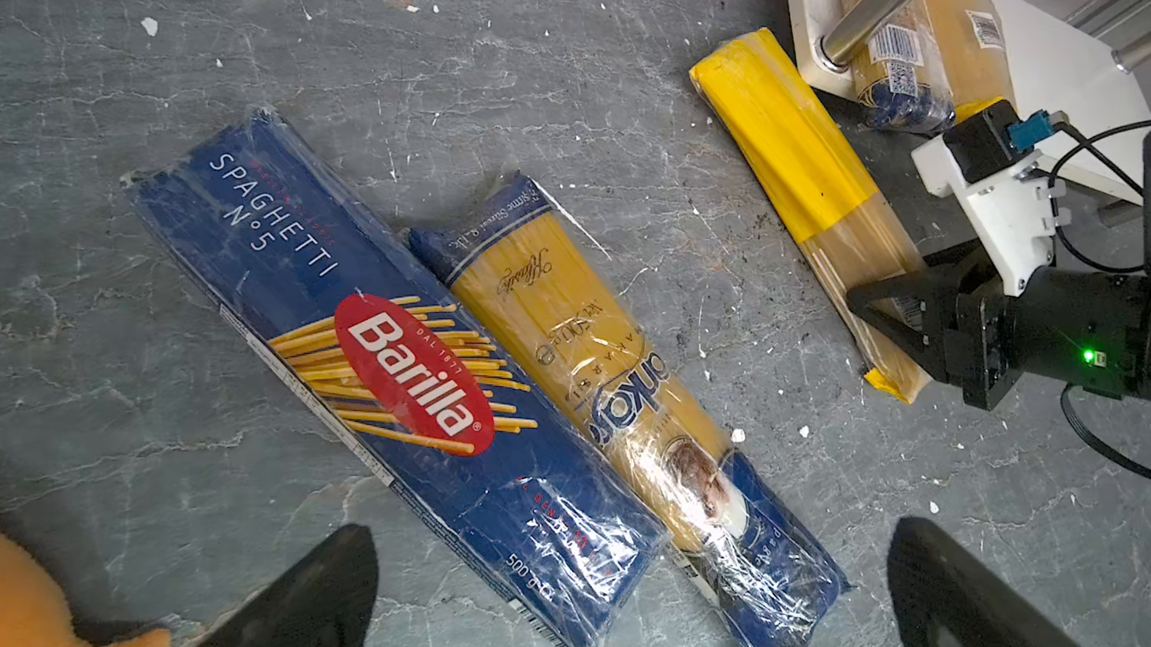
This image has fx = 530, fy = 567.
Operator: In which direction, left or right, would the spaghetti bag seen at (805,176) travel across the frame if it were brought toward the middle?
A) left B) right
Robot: A
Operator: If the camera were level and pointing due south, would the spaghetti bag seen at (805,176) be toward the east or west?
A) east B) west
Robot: B
